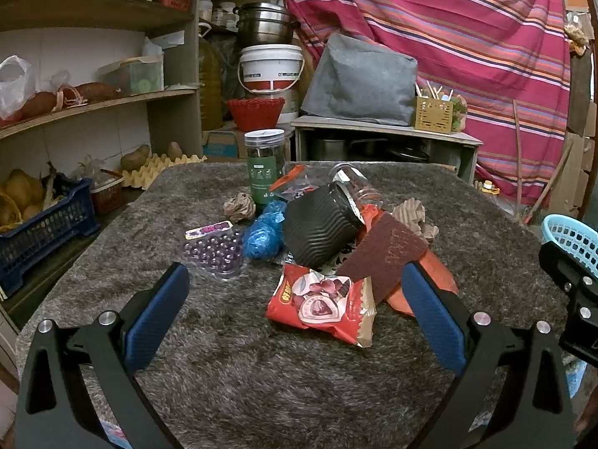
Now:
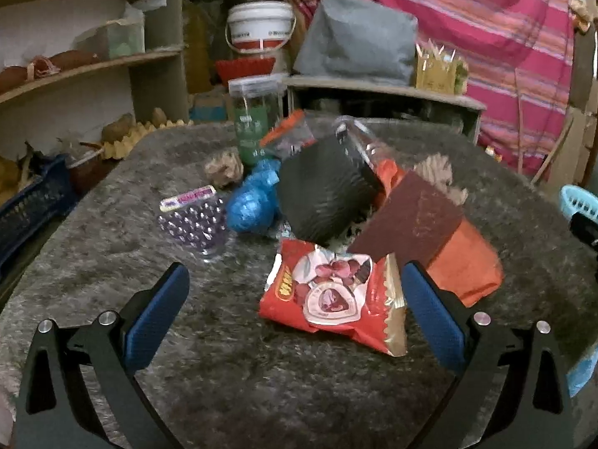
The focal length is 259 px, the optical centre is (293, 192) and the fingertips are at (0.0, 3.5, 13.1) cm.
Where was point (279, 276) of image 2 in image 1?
[281, 288]
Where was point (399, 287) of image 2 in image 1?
[372, 300]
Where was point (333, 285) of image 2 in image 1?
[321, 297]
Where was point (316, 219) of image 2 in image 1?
[312, 249]
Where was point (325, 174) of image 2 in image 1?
[319, 215]
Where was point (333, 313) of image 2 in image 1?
[320, 316]
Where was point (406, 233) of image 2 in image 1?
[380, 261]
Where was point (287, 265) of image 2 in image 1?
[288, 281]
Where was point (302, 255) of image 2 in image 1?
[299, 276]
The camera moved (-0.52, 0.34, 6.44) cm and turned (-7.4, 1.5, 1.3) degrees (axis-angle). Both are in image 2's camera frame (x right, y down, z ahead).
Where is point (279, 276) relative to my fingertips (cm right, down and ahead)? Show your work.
In image 1: (281, 288)
Lens distortion: too large to triangulate
Depth: about 13.5 cm
Right of the camera: about -0.8 cm
Down from the camera: about 4.6 cm
Offset = (right, down, depth) - fingertips = (-0.8, 4.6, 13.5) - (0.0, 3.5, 13.1) = (-0.8, 1.1, 0.4) cm
If I closed now, would that point be between the fingertips? maybe
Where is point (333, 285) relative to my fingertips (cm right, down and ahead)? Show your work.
In image 1: (321, 297)
Lens distortion: too large to triangulate
Depth: about 16.0 cm
Right of the camera: about 2.6 cm
Down from the camera: about 6.1 cm
Offset = (right, down, depth) - fingertips = (2.6, 6.1, 16.0) - (0.0, 3.5, 13.1) = (2.6, 2.6, 2.9) cm
If I closed now, would that point be between the fingertips? no
